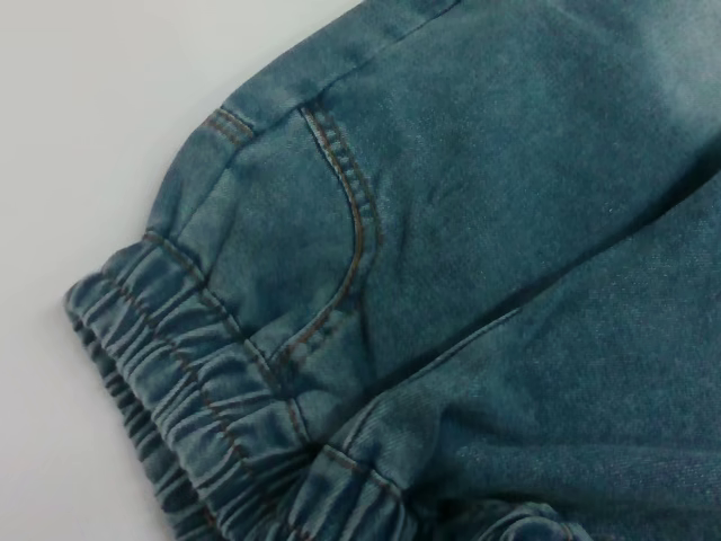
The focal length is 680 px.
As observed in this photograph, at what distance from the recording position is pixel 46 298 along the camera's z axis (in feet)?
0.87

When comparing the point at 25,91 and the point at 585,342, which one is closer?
the point at 585,342

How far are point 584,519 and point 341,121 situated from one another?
0.560 feet

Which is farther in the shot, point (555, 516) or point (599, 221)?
point (599, 221)

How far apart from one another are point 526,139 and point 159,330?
16.0 cm

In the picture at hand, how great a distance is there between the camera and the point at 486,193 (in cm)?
27.0

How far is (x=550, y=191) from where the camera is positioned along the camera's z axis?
0.27 metres

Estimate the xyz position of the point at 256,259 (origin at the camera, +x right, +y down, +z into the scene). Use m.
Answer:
(-0.037, -0.005, 0.259)

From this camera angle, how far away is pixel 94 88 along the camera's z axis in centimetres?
29.8

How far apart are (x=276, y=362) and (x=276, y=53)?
142mm

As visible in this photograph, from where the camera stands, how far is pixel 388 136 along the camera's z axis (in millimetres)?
276

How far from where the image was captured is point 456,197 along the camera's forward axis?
0.885 ft

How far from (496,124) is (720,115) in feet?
0.30

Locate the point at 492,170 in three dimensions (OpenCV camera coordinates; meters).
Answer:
(0.055, -0.041, 0.272)

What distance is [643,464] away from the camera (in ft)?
0.75

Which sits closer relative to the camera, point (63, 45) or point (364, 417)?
point (364, 417)

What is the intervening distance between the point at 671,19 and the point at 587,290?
12.9 centimetres

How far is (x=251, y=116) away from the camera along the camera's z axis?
0.903ft

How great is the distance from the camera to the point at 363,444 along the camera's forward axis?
0.23 metres

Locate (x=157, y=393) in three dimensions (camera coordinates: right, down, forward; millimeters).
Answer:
(-67, 41, 237)

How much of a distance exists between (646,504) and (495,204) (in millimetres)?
118
